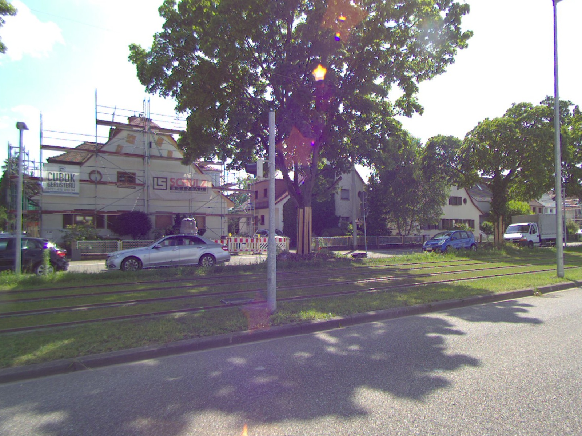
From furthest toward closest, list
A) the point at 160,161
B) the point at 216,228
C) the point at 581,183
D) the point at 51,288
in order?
the point at 581,183, the point at 216,228, the point at 160,161, the point at 51,288

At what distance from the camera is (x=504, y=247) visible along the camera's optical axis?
2279cm

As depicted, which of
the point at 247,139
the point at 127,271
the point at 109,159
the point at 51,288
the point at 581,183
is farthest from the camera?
the point at 581,183

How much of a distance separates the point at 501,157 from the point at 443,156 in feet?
13.0

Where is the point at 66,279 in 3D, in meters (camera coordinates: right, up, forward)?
(-6.63, -1.73, 10.57)

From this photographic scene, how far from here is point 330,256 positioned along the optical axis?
660 inches

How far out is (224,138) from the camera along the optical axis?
1817 cm

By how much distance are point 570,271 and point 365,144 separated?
9.03m

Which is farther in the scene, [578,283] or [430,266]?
[430,266]

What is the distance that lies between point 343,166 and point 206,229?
54.5 feet

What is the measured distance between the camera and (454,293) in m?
7.93

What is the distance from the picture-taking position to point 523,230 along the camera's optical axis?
27425 mm

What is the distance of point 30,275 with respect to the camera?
10.4 metres

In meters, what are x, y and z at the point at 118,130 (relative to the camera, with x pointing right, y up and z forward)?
(-12.38, 6.07, 25.82)

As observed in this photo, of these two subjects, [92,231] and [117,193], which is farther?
[117,193]

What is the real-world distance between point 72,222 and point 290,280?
16.1m

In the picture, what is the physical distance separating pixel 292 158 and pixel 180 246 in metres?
7.93

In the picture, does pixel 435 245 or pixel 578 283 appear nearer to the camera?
pixel 578 283

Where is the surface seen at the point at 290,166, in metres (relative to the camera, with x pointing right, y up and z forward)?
(-0.06, 2.90, 20.81)

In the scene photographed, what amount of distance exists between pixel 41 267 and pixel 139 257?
3.13 metres

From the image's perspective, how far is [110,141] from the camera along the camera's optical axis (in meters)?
25.5

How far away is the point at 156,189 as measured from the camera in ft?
85.7

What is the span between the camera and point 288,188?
58.1 feet
